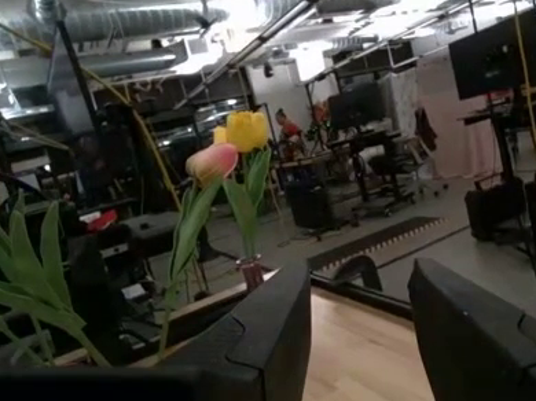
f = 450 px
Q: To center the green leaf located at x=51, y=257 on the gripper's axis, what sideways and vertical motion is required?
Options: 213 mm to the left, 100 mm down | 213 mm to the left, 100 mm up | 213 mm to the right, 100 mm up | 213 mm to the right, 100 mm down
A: 213 mm to the left, 100 mm down
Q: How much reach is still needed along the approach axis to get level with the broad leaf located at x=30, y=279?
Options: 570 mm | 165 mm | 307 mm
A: 165 mm
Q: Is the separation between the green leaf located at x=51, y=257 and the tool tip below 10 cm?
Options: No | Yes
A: No
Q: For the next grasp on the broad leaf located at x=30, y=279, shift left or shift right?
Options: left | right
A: left
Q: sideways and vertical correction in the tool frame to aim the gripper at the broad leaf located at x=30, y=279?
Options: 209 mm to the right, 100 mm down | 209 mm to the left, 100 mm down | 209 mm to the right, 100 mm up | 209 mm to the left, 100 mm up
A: 209 mm to the left, 100 mm down
